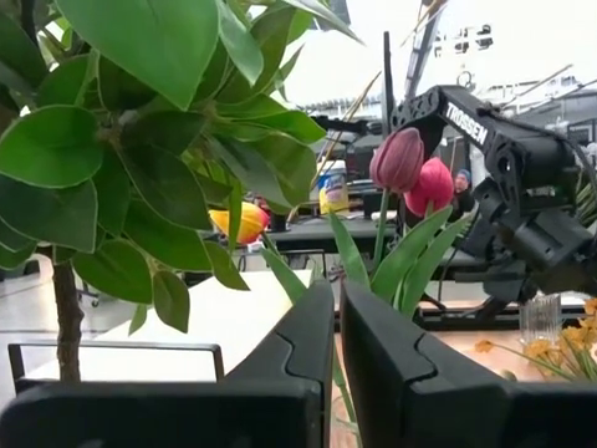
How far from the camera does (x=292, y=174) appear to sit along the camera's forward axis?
129 millimetres

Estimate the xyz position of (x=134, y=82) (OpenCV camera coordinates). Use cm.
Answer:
(-4.0, -3.5, 9.9)

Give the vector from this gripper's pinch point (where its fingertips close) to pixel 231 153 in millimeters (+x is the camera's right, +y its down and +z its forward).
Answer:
(-30, -40, 7)

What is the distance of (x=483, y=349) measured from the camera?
0.629 metres

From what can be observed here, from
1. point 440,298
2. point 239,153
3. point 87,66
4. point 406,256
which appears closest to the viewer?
point 87,66

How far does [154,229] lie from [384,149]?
217 mm

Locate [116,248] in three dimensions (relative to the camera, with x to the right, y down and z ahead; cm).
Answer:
(-5.6, 0.7, 12.4)

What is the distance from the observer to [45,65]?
10.3 cm

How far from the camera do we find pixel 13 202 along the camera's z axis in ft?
0.266

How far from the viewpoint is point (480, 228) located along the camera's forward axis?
0.593 metres

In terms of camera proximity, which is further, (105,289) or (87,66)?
(105,289)

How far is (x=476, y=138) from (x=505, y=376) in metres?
0.322

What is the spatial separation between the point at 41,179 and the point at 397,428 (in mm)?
78

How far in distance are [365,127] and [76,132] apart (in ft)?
4.229

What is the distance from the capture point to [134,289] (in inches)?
4.71

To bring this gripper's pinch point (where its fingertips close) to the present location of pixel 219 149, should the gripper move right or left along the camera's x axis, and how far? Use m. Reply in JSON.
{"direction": "left", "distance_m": 0.033}

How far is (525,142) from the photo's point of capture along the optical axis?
433 millimetres

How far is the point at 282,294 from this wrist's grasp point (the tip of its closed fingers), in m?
0.459

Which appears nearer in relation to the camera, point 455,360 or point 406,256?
point 455,360

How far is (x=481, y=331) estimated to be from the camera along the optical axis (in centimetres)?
71.0

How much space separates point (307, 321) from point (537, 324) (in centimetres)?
66.7

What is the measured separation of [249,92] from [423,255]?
0.687 ft

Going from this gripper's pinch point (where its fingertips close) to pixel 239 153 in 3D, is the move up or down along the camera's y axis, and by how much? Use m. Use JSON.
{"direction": "up", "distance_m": 0.041}

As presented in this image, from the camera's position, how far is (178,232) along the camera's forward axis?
112 mm

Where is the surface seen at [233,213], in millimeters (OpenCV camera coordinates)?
(-24, -4, 150)

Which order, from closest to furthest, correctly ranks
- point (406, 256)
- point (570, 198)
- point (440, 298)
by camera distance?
1. point (406, 256)
2. point (570, 198)
3. point (440, 298)
